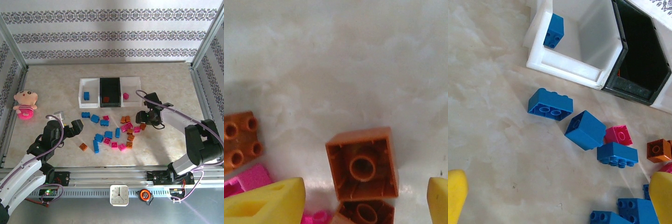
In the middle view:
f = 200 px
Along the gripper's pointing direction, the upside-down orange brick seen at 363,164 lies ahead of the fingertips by 0.019 meters.
